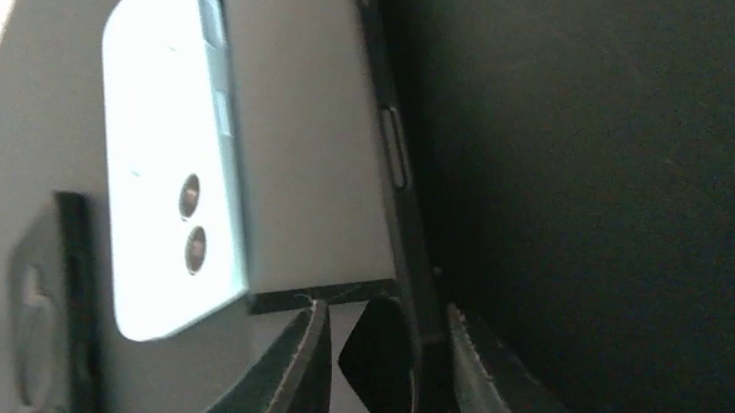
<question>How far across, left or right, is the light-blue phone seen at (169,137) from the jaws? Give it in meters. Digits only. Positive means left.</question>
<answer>0.08</answer>
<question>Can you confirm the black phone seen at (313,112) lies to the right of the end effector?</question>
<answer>Nope.</answer>
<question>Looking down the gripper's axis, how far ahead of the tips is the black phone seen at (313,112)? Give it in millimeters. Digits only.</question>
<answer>35</answer>
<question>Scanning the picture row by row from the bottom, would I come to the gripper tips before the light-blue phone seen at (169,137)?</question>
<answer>Yep.</answer>
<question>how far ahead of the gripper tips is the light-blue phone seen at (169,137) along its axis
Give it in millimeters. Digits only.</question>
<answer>88</answer>
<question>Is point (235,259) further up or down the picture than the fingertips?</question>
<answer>Up.</answer>
